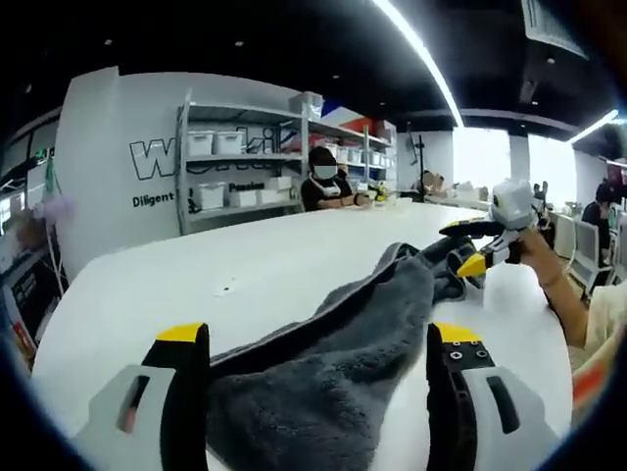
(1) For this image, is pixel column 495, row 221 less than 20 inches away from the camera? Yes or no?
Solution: yes
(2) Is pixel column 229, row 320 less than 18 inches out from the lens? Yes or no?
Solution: yes
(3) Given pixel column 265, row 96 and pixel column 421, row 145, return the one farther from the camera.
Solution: pixel column 265, row 96
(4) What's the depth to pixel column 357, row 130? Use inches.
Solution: ~172.6 inches
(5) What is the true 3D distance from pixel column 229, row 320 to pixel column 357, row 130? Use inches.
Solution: ~195.5 inches
